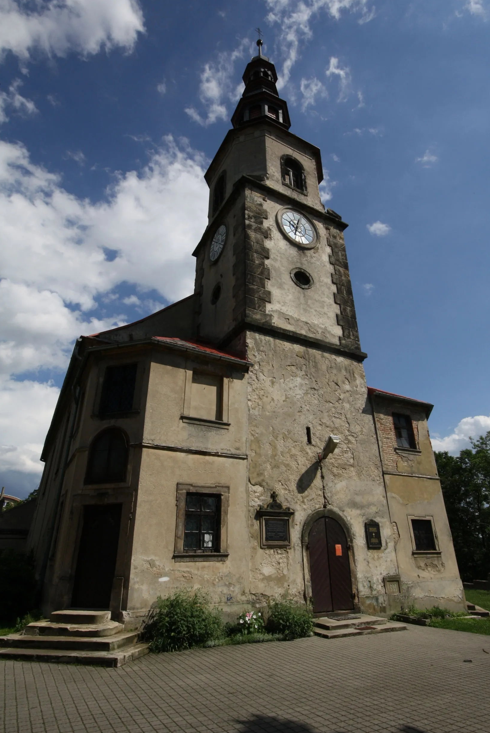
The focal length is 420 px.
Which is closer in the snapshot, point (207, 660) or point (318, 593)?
point (207, 660)

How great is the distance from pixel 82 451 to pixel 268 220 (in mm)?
10248

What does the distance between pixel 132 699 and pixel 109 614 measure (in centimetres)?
330

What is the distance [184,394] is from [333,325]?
6.72m

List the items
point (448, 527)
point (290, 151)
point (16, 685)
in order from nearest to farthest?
point (16, 685) < point (448, 527) < point (290, 151)

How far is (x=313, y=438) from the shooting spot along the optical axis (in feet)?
40.9

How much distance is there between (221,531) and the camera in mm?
9936

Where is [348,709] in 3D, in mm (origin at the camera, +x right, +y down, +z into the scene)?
(1309, 4342, 5237)

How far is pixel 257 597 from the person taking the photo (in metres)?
10.0

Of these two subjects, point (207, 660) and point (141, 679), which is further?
point (207, 660)

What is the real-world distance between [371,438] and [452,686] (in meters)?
7.97

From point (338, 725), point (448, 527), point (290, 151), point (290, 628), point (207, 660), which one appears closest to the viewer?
point (338, 725)

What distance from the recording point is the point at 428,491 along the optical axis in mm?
14188

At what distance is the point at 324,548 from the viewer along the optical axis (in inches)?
454

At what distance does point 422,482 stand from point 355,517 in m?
3.36

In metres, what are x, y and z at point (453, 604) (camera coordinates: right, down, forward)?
(6.60, 7.54, 13.08)

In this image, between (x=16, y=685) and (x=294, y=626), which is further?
(x=294, y=626)

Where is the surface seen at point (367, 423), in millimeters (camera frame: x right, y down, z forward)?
(4071, 1891, 13810)

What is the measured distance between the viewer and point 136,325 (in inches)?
571

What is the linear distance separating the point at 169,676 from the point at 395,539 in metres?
8.71

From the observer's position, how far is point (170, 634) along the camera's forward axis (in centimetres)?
810

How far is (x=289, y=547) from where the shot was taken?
35.7 ft

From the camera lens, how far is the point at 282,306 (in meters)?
13.9
